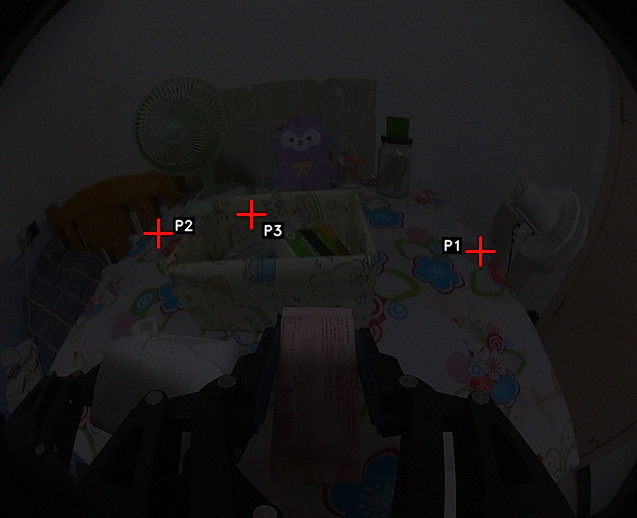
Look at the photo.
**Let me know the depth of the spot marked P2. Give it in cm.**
47 cm

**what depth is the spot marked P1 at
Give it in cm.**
36 cm

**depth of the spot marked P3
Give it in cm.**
32 cm

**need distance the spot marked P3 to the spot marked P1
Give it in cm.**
38 cm

